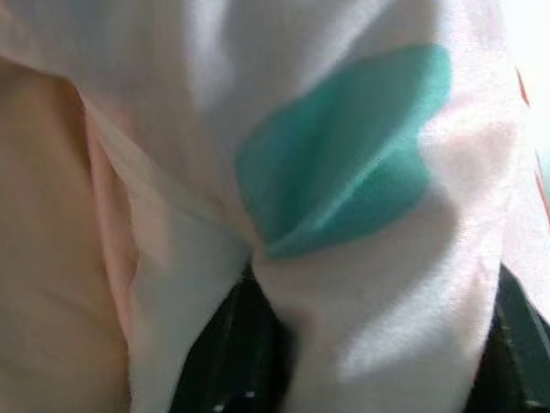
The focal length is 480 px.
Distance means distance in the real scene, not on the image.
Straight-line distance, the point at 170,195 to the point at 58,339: 5.1 centimetres.
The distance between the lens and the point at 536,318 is 6.8 centimetres.
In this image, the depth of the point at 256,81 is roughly 6.9 centimetres.
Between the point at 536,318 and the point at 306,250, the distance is 3.5 centimetres.
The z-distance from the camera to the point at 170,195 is 9.0 centimetres.
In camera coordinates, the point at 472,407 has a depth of 6.7 centimetres.
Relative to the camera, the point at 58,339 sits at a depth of 11.4 centimetres.
